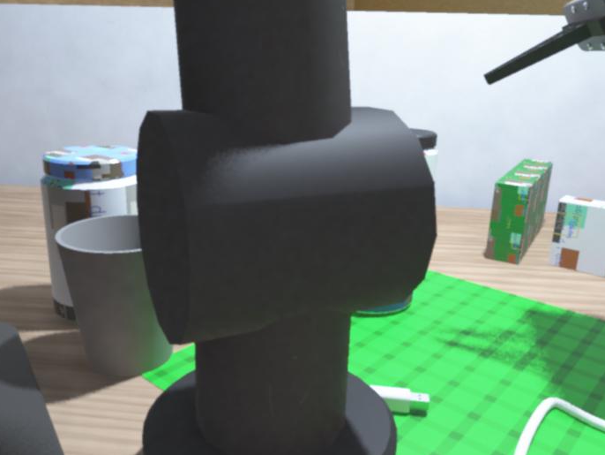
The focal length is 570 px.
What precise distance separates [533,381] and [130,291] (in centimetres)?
28.3

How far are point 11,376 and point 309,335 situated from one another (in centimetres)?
23.2

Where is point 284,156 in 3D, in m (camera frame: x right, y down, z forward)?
(-0.007, -0.027, 0.220)

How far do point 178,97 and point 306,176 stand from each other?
69.4 centimetres

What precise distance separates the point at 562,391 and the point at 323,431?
8.17 inches

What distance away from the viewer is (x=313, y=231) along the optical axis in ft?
0.720

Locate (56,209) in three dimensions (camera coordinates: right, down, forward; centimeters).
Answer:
(-18.7, -1.3, 42.6)

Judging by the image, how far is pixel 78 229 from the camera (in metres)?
0.402

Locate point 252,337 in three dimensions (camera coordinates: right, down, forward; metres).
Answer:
(-0.022, 0.047, 0.243)

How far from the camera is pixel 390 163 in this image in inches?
9.41

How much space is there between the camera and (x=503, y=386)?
0.393m

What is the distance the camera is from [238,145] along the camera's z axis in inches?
8.46

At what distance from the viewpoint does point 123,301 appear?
0.362 metres

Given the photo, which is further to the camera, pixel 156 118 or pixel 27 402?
pixel 27 402

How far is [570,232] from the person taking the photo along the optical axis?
610mm

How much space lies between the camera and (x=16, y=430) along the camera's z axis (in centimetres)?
31.4

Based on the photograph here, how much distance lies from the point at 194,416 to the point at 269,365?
7.3 centimetres

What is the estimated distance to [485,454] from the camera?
325 millimetres

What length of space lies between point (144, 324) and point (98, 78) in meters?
0.607
